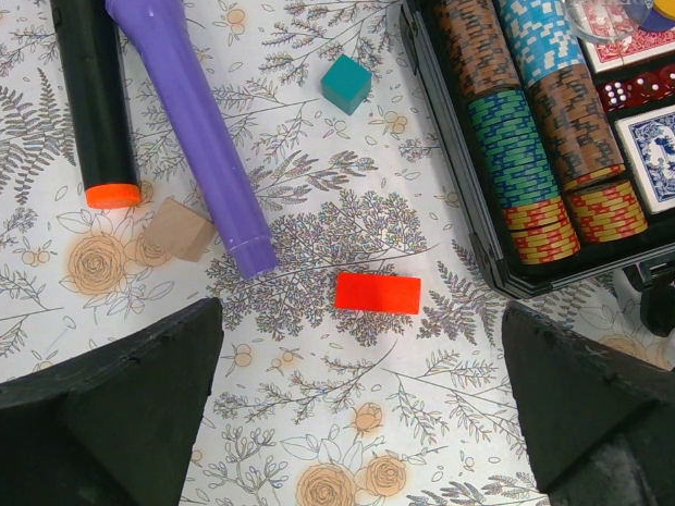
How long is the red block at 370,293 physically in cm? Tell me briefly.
Best guess, 5.4 cm.
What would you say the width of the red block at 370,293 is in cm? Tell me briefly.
About 2.4 cm.
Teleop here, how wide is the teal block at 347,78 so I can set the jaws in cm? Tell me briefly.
Something like 3.0 cm.
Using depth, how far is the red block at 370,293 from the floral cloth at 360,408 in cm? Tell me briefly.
Around 7.9 cm.
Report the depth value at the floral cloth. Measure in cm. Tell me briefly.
Estimated at 31.4 cm.
